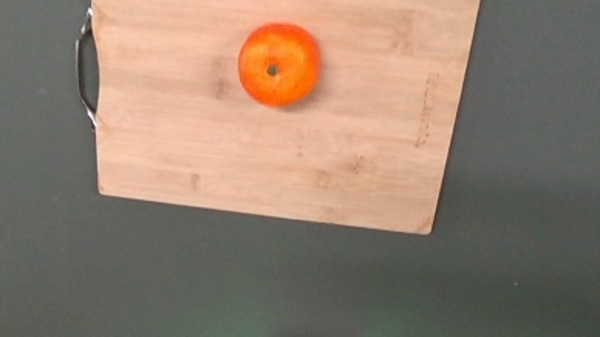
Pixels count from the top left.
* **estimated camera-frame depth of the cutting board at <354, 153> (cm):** 55
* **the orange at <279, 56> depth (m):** 0.47
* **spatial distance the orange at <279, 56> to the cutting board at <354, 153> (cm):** 13
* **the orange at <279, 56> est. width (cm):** 6
